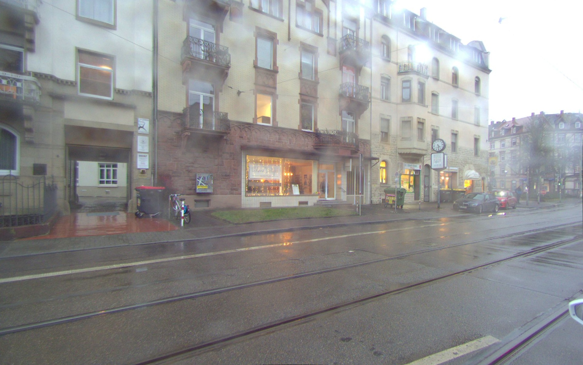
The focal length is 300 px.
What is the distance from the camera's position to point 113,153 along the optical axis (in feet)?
65.6

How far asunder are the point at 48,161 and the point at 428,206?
23.1 metres

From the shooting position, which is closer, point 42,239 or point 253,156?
point 42,239

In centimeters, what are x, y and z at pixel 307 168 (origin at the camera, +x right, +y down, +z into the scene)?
(120, -140, 2651)

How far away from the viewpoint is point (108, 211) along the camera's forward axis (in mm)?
14073

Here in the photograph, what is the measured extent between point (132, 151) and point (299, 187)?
43.8 feet

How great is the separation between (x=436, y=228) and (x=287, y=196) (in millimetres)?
10817

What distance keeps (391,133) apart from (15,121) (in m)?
24.5

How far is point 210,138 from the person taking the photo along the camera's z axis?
17.1 metres

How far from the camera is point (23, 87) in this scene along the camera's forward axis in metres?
12.2

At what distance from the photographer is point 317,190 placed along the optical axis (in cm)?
2513

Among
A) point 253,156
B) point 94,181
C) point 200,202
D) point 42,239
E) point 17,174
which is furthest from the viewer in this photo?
point 94,181

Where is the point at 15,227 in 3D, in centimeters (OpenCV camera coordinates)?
(-746, 111, 800)

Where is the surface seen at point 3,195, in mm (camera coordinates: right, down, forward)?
(-11540, 403, 11872)

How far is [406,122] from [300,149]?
40.1 ft

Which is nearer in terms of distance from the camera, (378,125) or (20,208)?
(20,208)

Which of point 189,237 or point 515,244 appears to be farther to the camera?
point 189,237

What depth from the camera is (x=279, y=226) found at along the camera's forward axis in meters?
11.2

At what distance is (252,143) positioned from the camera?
18.6 meters

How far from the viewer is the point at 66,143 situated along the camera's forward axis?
14057 mm

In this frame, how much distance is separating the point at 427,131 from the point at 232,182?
21.1 m

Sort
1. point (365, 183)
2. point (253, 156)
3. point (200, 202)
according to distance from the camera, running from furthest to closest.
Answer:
point (365, 183) → point (253, 156) → point (200, 202)

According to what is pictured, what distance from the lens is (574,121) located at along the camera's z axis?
74.6 metres
